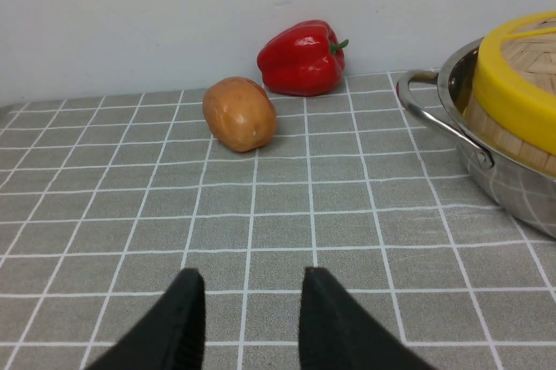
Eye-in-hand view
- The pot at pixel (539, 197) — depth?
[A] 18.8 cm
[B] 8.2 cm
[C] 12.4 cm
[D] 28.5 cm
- D
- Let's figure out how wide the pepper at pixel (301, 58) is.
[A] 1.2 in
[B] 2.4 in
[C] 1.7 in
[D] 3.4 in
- D
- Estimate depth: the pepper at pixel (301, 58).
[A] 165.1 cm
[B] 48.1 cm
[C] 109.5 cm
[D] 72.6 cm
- B
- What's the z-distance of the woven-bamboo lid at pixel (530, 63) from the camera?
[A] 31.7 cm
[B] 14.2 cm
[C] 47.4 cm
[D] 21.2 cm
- A
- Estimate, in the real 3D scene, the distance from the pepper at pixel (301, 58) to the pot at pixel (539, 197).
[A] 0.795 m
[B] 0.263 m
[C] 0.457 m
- B
